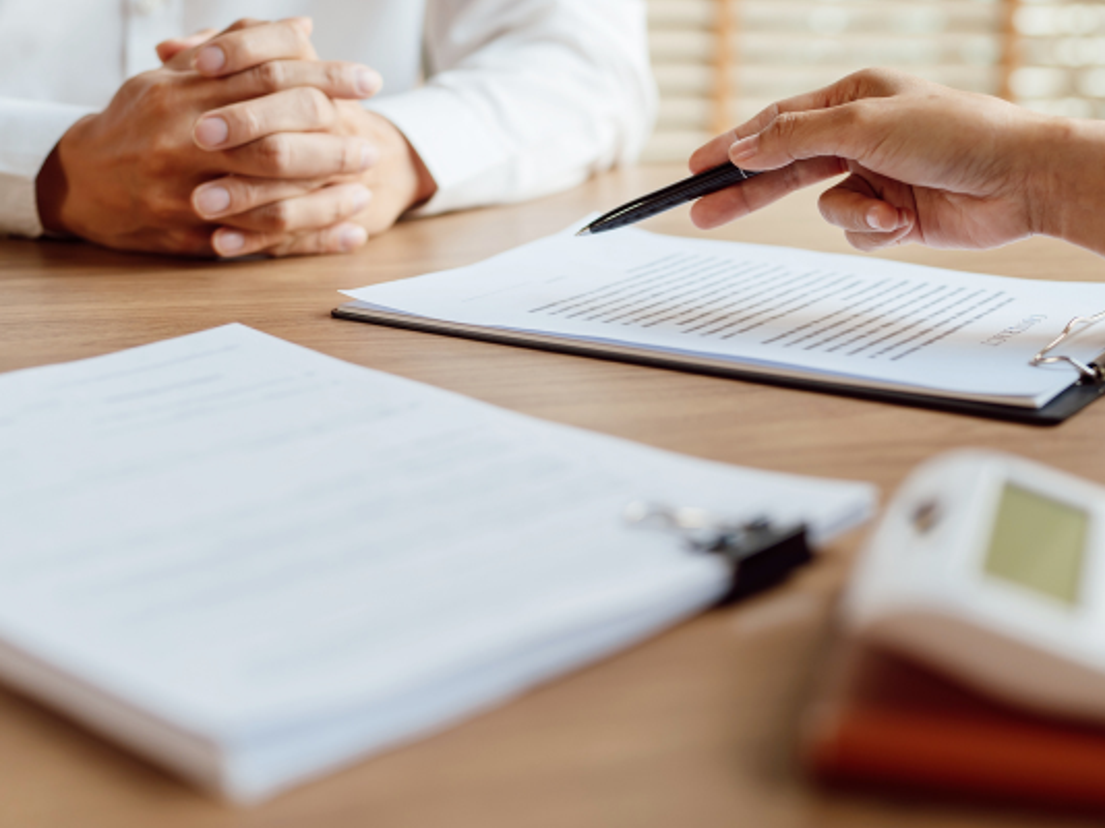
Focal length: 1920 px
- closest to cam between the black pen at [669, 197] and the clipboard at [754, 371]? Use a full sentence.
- Between the black pen at [669, 197] and the clipboard at [754, 371], the lens is nearest to the clipboard.
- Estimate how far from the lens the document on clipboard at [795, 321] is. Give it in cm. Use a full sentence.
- The distance between the lens and the document on clipboard at [795, 321] is 70.2 centimetres.
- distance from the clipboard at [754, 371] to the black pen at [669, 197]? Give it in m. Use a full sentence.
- Taking depth into account, the clipboard at [754, 371] and the black pen at [669, 197] are 0.132 metres apart.
